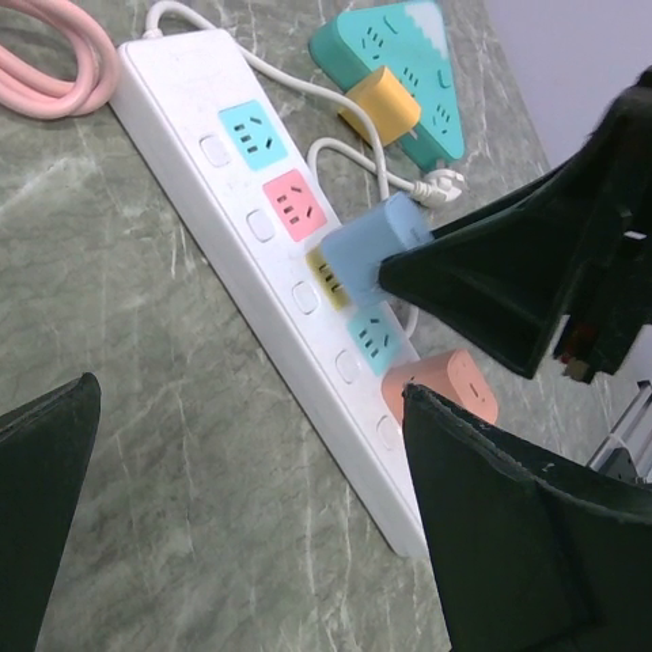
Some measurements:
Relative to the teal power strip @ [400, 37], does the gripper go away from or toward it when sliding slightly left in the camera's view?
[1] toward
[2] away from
2
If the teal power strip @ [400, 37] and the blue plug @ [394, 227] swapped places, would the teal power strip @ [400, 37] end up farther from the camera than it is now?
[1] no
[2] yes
1
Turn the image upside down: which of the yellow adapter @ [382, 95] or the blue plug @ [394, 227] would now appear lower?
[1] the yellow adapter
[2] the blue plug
1
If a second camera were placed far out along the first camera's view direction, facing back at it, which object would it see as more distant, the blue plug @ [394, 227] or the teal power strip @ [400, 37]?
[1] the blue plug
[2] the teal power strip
1
